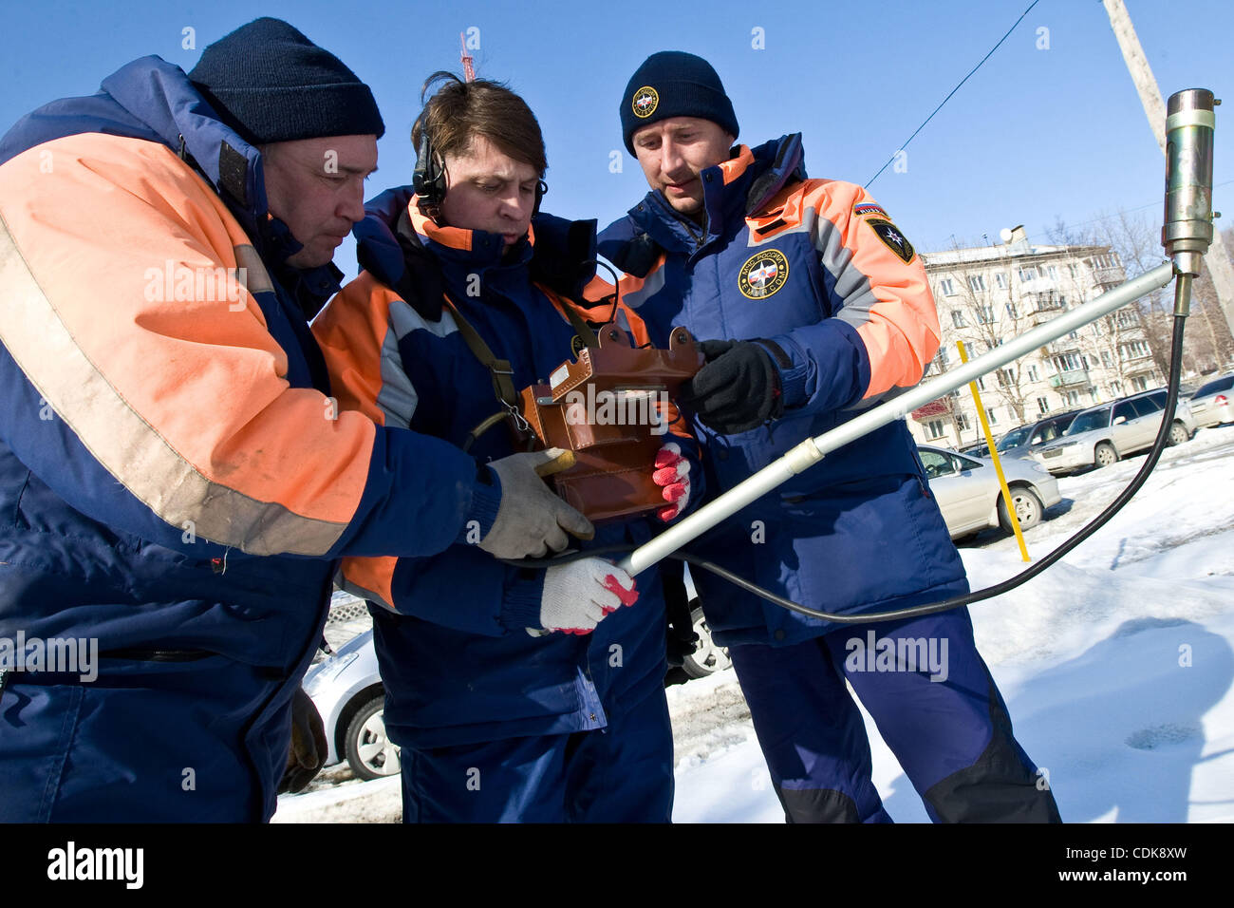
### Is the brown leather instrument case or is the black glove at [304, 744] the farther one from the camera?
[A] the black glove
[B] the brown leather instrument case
[A] the black glove

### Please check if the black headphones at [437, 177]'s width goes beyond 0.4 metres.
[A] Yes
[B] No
[B] No

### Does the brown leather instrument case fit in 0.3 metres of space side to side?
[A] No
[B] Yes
[B] Yes

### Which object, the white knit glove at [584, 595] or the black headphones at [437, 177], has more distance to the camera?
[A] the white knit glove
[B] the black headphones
[B] the black headphones

